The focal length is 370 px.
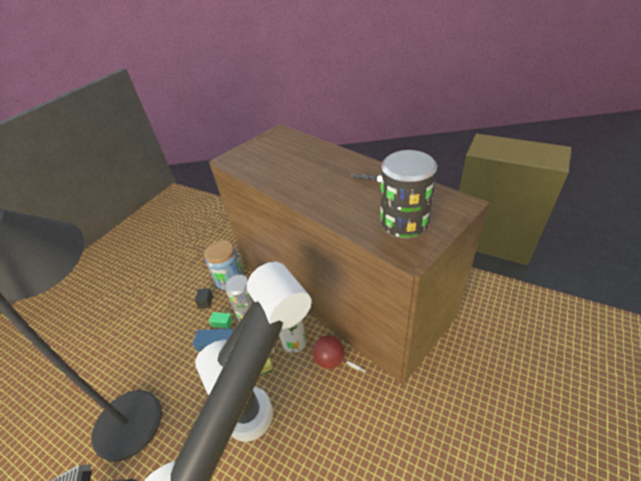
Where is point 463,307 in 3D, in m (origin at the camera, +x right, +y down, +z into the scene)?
(0.322, 0.150, 0.825)

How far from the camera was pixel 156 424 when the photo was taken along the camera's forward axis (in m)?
0.69

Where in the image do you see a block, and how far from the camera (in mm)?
(220, 320), 831 mm

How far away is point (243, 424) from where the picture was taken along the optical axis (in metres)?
0.65

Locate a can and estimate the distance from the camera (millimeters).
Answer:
(407,192), 488 millimeters

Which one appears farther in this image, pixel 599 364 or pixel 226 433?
pixel 599 364

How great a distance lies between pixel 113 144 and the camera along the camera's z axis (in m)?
1.08

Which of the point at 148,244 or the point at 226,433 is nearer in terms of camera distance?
the point at 226,433

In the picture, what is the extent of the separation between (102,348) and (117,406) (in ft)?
0.58

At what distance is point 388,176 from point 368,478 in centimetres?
49.1

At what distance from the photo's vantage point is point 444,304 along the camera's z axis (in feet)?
2.18

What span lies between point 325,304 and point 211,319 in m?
0.28

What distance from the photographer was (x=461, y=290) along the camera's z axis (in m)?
0.72

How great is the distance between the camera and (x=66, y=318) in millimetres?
909

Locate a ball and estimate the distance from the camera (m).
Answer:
(329,352), 0.707 m

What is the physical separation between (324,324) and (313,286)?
0.12 m

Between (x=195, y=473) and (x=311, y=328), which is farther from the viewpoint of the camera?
(x=311, y=328)

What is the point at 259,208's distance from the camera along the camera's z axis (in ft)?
2.35

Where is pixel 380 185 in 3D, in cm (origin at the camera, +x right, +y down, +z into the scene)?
(10.6, -9.7, 65.2)

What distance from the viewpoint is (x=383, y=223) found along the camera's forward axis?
0.56 metres
